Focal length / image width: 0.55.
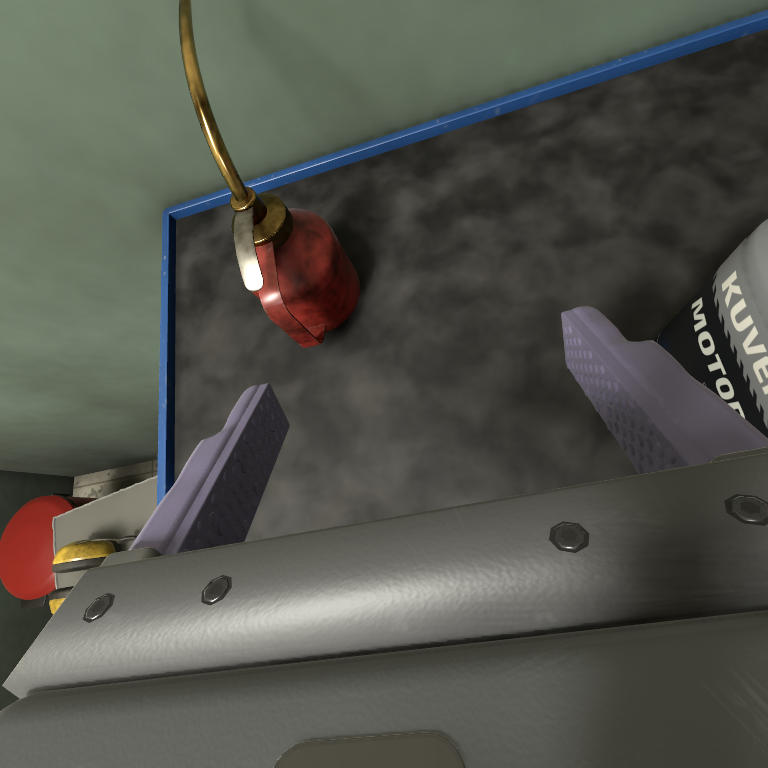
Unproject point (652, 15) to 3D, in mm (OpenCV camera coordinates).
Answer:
(215, -296, 349)

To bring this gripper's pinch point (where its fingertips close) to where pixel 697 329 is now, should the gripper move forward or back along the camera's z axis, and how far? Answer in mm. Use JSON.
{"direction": "forward", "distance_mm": 69}

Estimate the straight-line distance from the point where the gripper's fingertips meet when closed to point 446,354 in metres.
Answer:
0.200

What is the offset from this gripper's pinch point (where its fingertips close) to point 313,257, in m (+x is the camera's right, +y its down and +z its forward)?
(-0.060, -0.086, 0.156)

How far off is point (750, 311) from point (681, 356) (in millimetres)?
68

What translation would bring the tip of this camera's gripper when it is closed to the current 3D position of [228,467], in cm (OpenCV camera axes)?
(-5.3, 2.7, -3.3)

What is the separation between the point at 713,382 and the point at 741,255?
0.213 feet

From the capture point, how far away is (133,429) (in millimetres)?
1155

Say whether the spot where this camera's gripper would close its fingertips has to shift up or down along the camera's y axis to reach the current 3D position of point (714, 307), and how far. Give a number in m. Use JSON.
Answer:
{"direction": "up", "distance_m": 0.032}

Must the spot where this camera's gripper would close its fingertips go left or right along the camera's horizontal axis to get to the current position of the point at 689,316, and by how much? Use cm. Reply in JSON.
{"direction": "right", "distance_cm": 15.1}

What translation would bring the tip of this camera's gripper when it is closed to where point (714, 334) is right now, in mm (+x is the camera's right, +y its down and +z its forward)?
(147, -20, 55)

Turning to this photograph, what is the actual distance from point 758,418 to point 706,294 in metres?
0.063

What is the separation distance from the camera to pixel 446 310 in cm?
35.8

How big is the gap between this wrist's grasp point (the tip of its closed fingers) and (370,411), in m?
0.199

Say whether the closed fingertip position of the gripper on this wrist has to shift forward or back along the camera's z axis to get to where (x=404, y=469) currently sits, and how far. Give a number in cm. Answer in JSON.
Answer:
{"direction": "forward", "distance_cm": 17.7}

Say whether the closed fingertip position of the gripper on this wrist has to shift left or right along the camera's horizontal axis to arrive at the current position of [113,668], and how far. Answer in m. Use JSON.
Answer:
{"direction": "left", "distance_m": 0.046}

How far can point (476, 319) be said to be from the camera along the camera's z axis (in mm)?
350

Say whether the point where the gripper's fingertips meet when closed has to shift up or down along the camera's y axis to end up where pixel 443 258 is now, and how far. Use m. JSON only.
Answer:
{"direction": "up", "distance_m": 0.104}

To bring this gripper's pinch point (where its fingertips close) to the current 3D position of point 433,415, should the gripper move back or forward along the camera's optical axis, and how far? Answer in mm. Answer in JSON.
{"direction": "forward", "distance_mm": 183}

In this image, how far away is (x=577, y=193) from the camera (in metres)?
0.360
